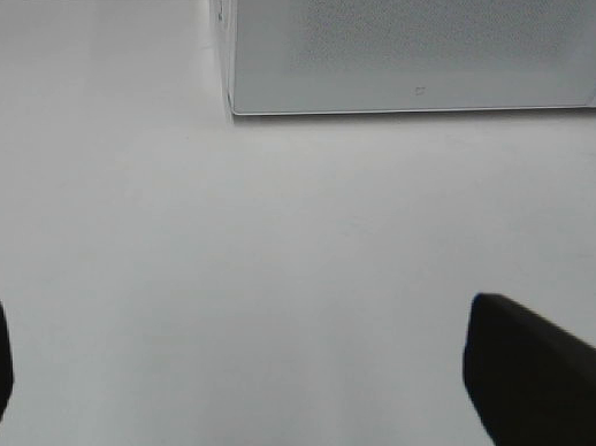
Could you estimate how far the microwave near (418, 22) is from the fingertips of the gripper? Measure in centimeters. 40.7 cm from the fingertips.
